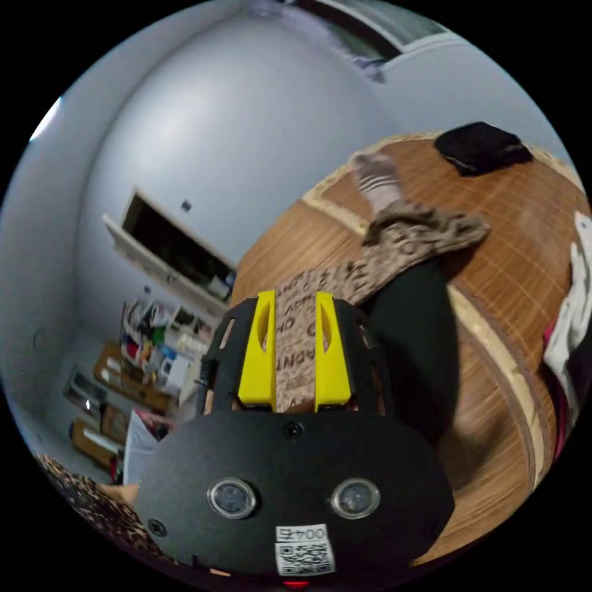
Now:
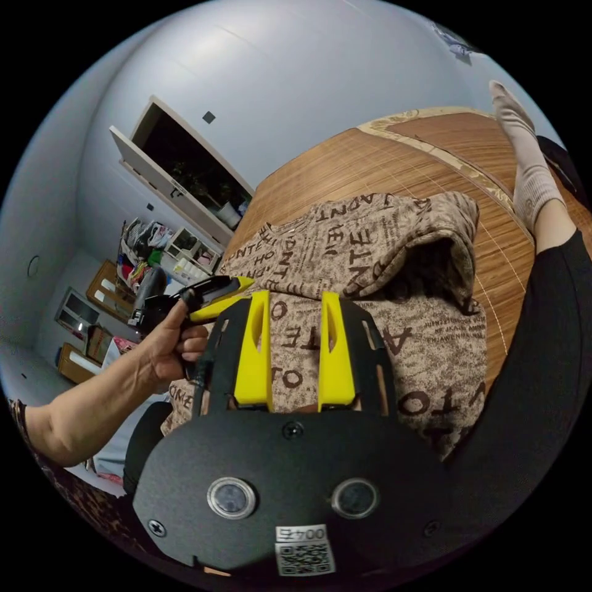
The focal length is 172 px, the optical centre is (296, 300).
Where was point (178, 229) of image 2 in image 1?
[175, 308]
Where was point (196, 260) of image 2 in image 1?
[196, 334]
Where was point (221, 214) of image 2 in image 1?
[212, 287]
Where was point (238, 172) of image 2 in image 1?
[220, 252]
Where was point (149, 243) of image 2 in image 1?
[151, 323]
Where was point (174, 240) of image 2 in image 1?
[174, 318]
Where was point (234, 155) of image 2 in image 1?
[213, 238]
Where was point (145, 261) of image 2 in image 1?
[149, 339]
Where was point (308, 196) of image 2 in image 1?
[275, 282]
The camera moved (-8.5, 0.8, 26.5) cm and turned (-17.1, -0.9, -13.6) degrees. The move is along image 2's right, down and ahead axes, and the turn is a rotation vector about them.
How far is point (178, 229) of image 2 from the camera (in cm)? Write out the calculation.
Same point in image 1: (175, 308)
Lens distortion: too large to triangulate
Depth by eye ~ 250.2 cm
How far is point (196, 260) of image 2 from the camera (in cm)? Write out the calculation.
Same point in image 1: (196, 334)
Lens distortion: too large to triangulate
Depth by eye ~ 272.9 cm
